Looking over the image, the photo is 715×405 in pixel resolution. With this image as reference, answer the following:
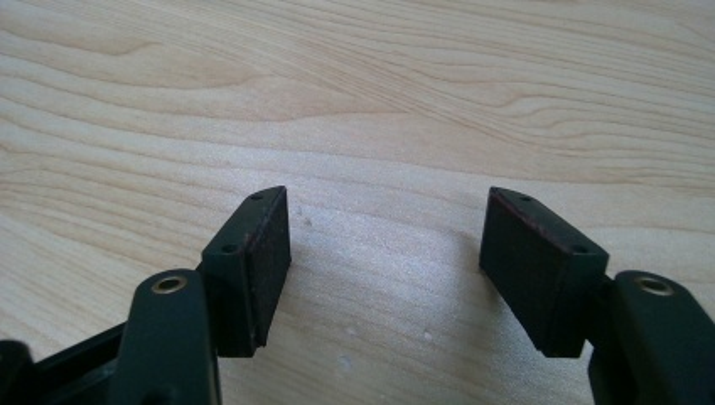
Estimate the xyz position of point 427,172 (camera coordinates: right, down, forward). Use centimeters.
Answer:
(2.4, -1.0, 12.4)

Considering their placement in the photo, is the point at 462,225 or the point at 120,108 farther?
the point at 120,108

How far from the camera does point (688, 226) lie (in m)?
0.117

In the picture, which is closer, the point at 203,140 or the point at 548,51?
the point at 203,140

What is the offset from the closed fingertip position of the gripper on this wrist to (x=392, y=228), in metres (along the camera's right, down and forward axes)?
(0.002, 0.002, 0.002)

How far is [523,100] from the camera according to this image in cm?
14.1

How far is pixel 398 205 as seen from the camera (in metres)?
0.118

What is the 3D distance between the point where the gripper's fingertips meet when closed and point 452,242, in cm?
2.1

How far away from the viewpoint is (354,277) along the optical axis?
0.107m

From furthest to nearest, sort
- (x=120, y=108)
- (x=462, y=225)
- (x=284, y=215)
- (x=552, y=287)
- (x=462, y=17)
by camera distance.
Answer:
(x=462, y=17), (x=120, y=108), (x=462, y=225), (x=284, y=215), (x=552, y=287)

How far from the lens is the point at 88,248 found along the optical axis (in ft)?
0.360

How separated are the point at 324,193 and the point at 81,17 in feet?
0.468

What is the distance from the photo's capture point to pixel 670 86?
145 mm

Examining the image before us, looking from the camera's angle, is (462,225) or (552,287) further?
(462,225)

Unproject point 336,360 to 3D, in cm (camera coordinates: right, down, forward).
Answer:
(-0.5, 4.1, 9.5)

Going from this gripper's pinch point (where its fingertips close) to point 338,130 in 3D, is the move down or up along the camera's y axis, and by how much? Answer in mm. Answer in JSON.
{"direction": "up", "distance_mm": 32}

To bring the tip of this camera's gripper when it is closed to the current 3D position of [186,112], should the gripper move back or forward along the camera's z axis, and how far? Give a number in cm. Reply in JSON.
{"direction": "forward", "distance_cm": 2.3}

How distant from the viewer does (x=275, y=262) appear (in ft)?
0.271

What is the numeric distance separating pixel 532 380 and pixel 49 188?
0.157 meters

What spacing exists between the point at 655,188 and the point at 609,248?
0.032m

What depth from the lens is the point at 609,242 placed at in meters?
0.114

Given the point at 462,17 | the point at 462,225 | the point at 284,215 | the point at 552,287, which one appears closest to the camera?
the point at 552,287

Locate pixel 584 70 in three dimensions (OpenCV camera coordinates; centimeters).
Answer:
(9.3, -5.4, 14.9)

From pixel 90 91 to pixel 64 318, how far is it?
8.8cm

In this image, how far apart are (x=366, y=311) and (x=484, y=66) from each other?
0.360 ft

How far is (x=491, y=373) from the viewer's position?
9.5 centimetres

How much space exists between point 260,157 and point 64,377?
0.081 meters
